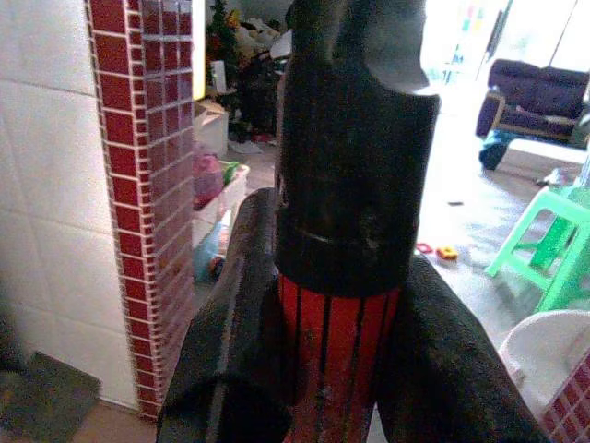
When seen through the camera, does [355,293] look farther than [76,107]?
No

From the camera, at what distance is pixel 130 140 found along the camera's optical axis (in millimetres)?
553

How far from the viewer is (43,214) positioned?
673 mm

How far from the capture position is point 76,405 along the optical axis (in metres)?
0.849

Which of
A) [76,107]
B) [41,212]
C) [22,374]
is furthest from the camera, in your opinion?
[22,374]

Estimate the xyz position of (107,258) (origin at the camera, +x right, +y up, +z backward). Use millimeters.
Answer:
(-348, -69, -682)

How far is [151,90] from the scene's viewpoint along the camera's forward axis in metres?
0.552

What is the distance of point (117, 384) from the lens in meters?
0.854

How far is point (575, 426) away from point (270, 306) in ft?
3.186

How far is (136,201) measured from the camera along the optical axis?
1.968 ft

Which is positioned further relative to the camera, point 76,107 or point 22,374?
point 22,374

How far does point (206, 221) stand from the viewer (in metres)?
0.966

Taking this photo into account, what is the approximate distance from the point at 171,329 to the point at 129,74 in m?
0.530

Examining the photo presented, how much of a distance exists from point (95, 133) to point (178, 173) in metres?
0.157

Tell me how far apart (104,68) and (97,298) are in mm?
449

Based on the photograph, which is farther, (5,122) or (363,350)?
(5,122)

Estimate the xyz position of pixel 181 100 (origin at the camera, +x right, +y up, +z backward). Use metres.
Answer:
(-0.201, 0.207, -0.642)

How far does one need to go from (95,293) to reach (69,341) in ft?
0.646

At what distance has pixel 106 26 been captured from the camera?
48.4 centimetres

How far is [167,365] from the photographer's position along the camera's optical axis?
2.684 ft

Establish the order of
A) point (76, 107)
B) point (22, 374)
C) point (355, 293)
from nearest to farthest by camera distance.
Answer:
point (355, 293) → point (76, 107) → point (22, 374)

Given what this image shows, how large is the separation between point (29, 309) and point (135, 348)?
10.36 inches

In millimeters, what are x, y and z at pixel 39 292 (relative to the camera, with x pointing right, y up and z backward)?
(-540, -148, -778)
